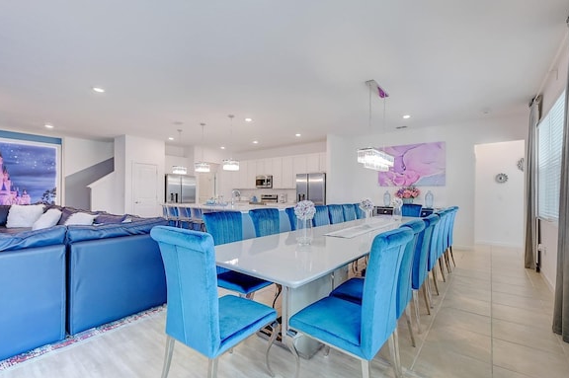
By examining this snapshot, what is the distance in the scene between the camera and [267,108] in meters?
4.48

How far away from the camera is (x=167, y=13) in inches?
87.4

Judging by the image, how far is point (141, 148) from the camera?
7.04 metres

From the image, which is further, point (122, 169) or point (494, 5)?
point (122, 169)

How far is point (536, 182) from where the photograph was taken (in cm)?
382

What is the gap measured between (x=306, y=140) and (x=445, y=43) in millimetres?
4790

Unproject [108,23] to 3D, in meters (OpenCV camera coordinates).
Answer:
(-1.48, -1.40, 2.37)

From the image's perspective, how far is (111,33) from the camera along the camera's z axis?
2.51 meters

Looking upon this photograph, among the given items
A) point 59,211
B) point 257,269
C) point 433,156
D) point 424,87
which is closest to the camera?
point 257,269

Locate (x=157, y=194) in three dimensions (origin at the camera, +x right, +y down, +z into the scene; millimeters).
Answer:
(-3391, 168, 7377)

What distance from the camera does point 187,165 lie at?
847 cm

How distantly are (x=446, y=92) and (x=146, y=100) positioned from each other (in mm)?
4406

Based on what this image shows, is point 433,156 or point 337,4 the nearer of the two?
point 337,4

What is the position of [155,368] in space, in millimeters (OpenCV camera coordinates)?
(-844, 1186, 1783)

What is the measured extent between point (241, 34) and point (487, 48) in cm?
239

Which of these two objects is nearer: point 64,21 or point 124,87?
point 64,21

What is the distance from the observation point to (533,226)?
3874 mm

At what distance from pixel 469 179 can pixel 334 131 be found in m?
2.93

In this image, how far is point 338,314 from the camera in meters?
1.50

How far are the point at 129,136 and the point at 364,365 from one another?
23.7ft

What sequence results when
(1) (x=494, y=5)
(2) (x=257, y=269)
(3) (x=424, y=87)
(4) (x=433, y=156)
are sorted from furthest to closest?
(4) (x=433, y=156) > (3) (x=424, y=87) > (1) (x=494, y=5) > (2) (x=257, y=269)

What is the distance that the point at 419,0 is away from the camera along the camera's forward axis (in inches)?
77.8

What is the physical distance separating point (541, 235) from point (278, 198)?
5.84 meters
